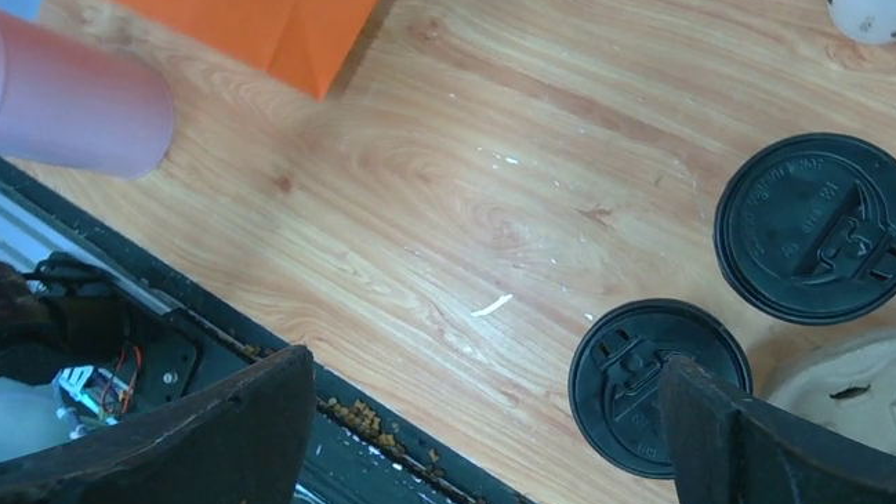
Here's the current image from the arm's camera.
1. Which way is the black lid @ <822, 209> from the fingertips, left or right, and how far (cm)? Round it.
right by 15
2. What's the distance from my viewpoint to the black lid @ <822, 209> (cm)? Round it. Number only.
27
